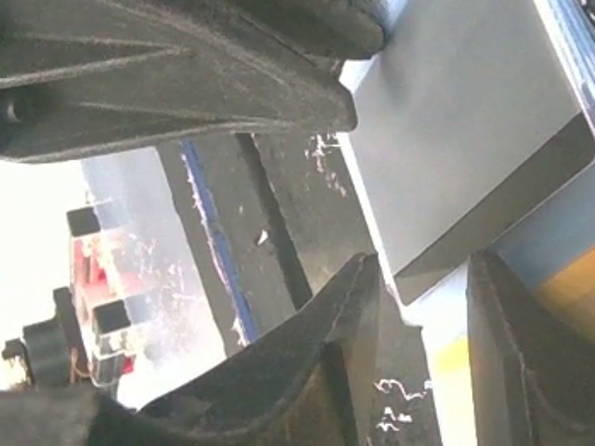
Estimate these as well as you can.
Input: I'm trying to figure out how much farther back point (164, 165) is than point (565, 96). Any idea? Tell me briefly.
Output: 33 cm farther.
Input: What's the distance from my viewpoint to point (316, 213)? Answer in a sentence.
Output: Its depth is about 25 cm.
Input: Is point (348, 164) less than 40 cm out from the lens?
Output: Yes.
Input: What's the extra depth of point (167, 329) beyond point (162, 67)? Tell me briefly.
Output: Estimated 42 cm.
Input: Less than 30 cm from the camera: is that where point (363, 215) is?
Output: Yes.
